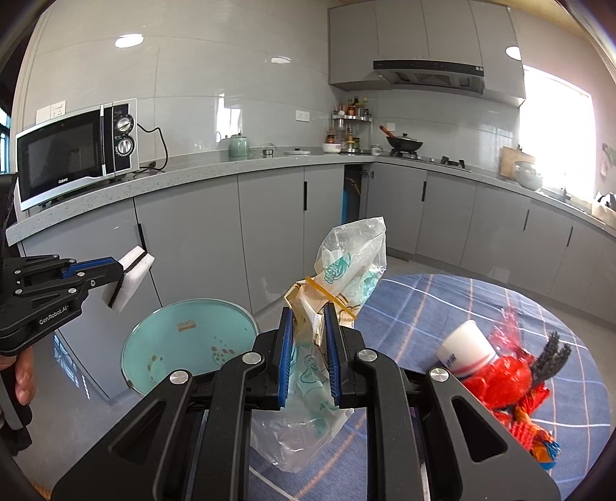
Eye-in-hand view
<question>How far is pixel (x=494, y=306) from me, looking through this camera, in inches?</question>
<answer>Its depth is about 13 inches.</answer>
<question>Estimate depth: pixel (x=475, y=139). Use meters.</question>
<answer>Its depth is about 1.53 meters.</answer>
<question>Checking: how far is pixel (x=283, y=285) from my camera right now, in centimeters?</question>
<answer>About 126 centimeters.</answer>
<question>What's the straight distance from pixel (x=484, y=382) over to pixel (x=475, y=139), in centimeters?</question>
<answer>Roughly 224 centimeters.</answer>
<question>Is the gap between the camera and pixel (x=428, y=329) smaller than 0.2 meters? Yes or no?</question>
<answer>no</answer>
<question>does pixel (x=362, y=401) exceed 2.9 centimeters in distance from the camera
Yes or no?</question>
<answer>yes</answer>
